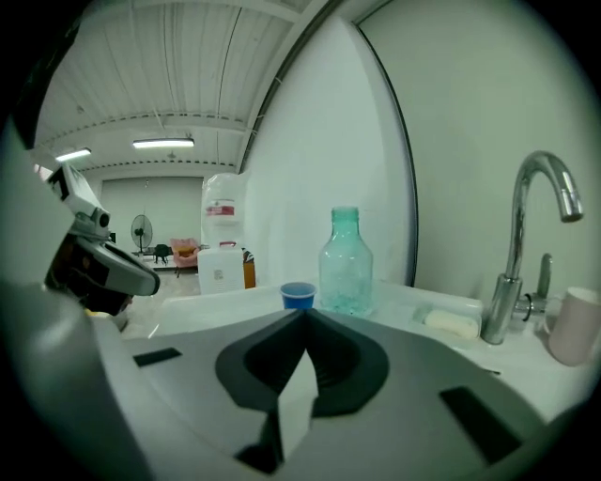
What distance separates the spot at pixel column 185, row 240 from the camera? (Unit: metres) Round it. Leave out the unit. 3.06
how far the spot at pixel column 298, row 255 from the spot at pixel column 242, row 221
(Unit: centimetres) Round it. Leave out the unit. 47
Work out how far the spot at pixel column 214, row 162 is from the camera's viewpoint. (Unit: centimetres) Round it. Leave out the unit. 323
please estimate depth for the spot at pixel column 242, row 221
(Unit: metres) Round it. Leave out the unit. 0.93
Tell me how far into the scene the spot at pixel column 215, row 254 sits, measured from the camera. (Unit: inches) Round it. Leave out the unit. 30
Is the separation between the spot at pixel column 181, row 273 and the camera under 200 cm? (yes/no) No
